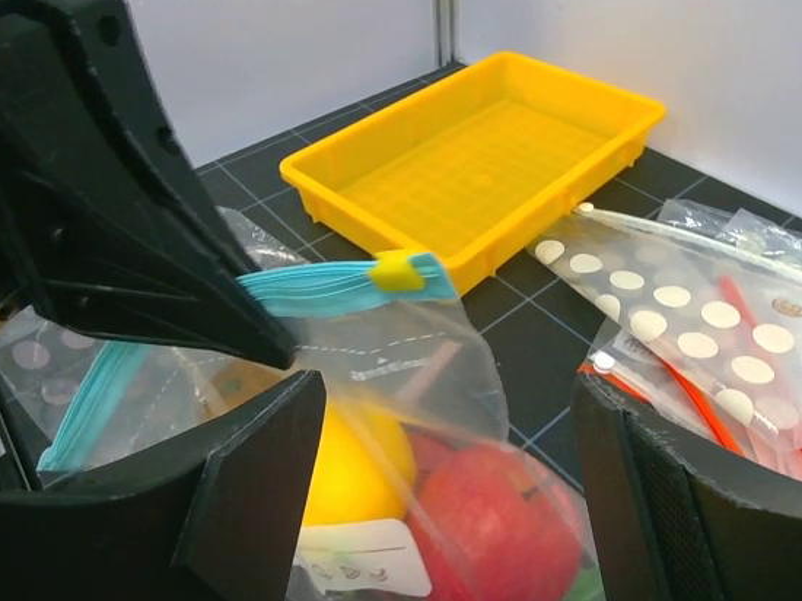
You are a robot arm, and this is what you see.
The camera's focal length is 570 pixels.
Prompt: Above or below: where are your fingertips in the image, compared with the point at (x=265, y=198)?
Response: Below.

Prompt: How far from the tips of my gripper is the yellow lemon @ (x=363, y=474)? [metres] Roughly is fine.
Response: 0.10

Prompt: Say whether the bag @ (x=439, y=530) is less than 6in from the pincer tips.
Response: Yep.

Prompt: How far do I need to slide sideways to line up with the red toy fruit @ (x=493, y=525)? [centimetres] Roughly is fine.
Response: 2 right

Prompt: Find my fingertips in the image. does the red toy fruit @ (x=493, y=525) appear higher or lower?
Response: Lower.

